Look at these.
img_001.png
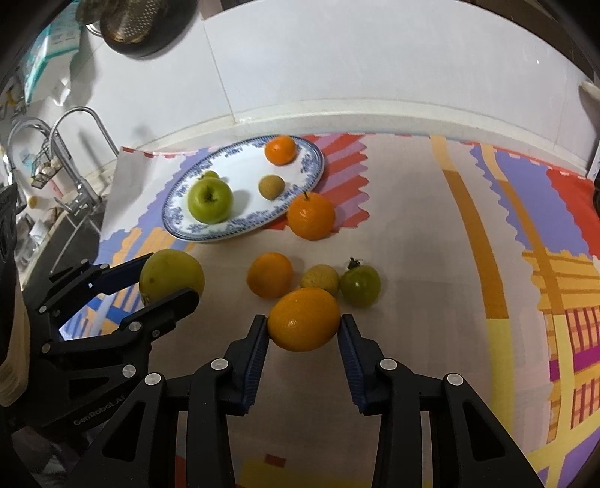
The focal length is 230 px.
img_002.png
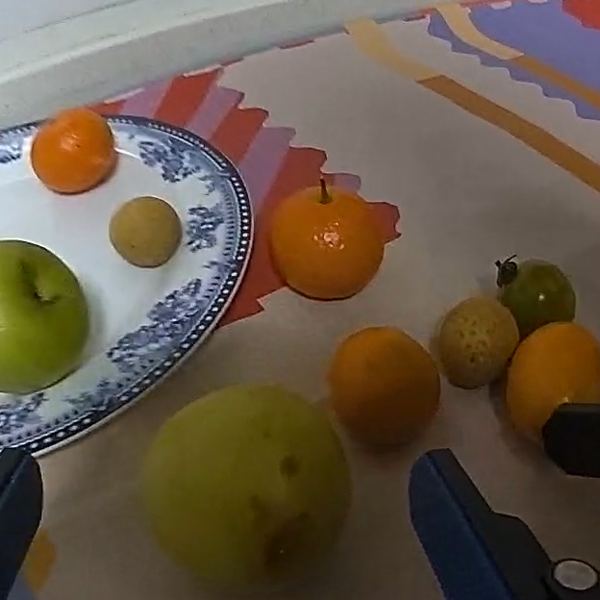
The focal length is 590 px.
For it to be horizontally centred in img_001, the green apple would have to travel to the right.
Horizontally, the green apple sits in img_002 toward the left.
